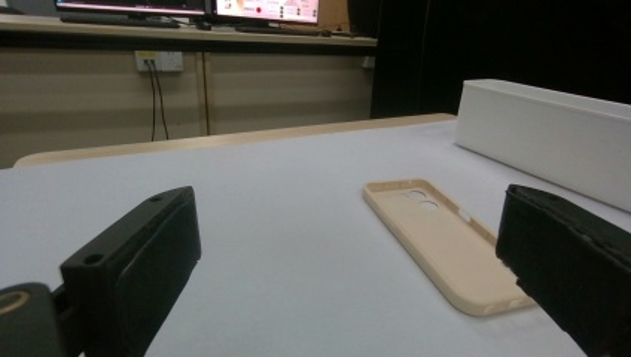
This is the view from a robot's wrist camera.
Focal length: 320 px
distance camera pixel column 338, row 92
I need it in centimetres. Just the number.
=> 183.9
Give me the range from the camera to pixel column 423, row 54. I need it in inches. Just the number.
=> 57.4
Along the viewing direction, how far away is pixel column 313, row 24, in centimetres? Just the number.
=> 186.4
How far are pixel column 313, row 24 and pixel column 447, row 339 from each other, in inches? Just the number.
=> 76.7
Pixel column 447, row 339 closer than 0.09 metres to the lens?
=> No.
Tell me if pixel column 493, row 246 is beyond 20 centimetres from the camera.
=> Yes.
